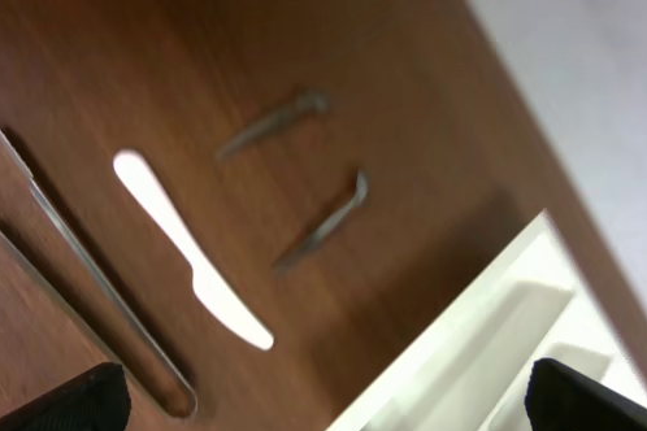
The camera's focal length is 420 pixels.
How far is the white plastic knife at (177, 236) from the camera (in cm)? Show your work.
Actual size ≈ 17.1 cm
Opposite edges: (117, 153), (256, 346)
Size in the image = √((256 - 117)² + (346 - 153)²) = 238 px
Depth = focal length × actual size / size in the image = 420 × 17.1 / 238 = 30.2 cm
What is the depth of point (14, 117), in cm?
27.2
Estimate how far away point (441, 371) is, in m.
0.388
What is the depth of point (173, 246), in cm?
30.1
